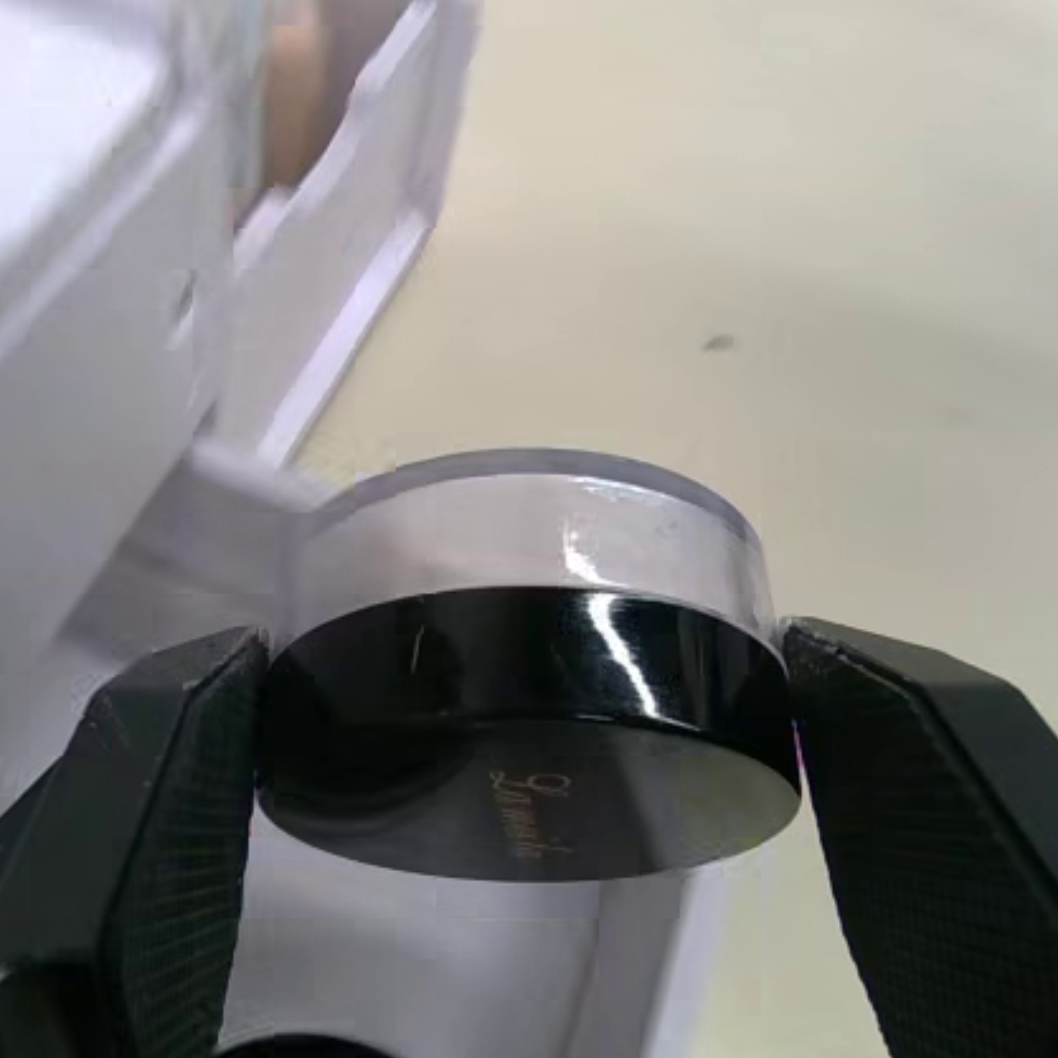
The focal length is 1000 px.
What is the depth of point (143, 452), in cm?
12.0
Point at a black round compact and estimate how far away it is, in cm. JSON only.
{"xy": [529, 673], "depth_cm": 7.9}
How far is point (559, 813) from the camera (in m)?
0.093
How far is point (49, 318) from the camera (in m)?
0.088
